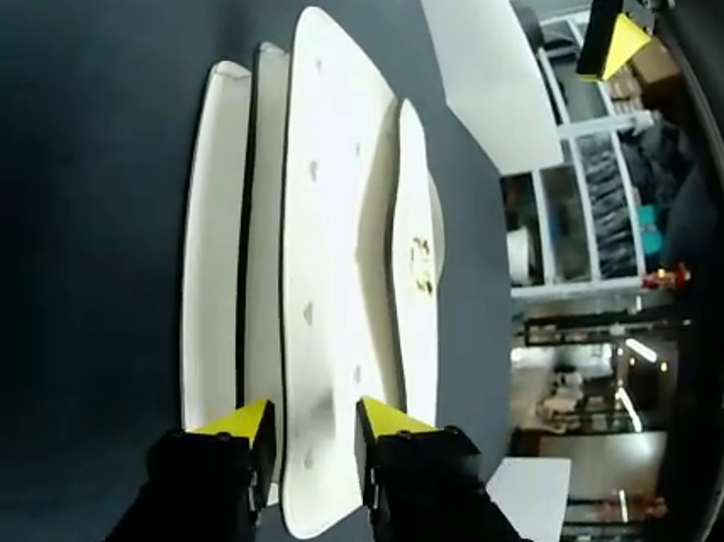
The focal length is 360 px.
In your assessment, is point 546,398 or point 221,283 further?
point 546,398

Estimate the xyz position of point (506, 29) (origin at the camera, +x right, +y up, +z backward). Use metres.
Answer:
(0.215, 0.331, -0.390)

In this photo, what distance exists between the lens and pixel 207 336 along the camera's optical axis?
0.13 metres

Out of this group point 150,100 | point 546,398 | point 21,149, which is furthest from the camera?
point 546,398

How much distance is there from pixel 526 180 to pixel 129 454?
9.777 ft

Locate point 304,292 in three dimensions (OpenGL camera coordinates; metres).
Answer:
(-0.018, -0.007, -0.109)

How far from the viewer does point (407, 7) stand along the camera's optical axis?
0.41 metres

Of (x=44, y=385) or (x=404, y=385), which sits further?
(x=404, y=385)

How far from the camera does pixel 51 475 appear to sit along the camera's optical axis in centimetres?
7.1

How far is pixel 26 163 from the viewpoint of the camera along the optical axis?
0.247 feet

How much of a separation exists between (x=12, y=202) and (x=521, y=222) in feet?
9.21

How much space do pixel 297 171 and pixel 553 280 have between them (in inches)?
98.78

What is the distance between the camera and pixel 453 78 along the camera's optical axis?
0.44m

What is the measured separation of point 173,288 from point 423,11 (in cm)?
57.9

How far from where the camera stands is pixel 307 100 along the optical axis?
4.63 inches

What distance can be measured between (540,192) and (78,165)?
9.213 ft

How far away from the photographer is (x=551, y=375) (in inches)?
137.62

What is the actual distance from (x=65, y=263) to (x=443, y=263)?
31.8 cm

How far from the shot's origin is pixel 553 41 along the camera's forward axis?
2.62 metres

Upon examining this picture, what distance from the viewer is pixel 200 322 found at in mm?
129

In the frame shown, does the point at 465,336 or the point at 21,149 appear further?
the point at 465,336

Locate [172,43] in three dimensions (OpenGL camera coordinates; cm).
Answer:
(-8.4, 10.7, -12.4)

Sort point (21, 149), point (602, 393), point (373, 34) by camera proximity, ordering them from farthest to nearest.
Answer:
point (602, 393), point (373, 34), point (21, 149)
